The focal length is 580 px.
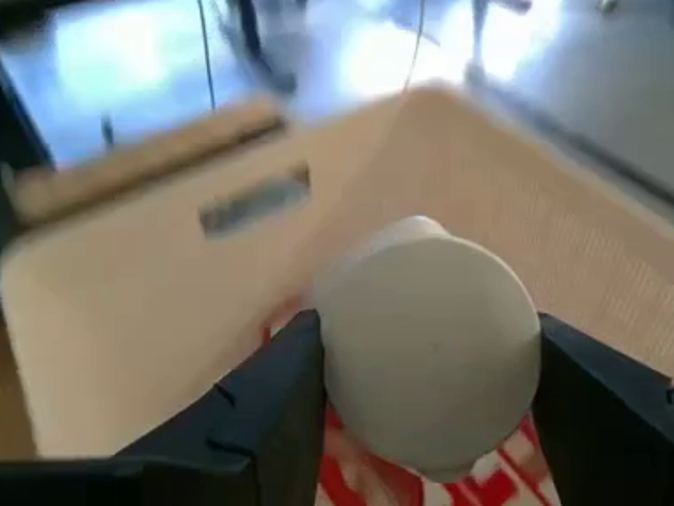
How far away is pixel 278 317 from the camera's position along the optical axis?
43.2 cm

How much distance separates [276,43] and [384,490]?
2597 mm

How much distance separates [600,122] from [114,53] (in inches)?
84.78

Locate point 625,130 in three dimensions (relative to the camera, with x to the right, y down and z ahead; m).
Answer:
(1.100, -0.469, 2.088)

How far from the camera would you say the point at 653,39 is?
2.529 m

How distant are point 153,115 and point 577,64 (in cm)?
180.9

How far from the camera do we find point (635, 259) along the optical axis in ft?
0.980

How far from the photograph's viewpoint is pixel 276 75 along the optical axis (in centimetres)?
242.1

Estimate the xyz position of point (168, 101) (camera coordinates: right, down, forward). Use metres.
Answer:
(-0.676, -0.613, 2.339)

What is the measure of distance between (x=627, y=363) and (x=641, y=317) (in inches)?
10.43

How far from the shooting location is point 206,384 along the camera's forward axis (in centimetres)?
43.2

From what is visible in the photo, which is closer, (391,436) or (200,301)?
(391,436)

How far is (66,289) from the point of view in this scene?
325mm

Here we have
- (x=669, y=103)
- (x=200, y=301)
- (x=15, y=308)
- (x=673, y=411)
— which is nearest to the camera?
(x=673, y=411)

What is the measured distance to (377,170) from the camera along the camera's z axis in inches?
15.83

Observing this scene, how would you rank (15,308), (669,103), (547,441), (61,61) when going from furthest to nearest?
1. (61,61)
2. (669,103)
3. (15,308)
4. (547,441)

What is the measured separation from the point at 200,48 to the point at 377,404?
9.145 ft

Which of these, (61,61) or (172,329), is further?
(61,61)

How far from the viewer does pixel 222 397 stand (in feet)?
0.240

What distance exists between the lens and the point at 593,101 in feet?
7.308

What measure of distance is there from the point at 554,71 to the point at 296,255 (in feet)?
7.731

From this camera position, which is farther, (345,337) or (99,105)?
(99,105)

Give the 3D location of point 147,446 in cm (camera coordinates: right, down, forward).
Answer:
(-2.0, 2.1, 6.3)
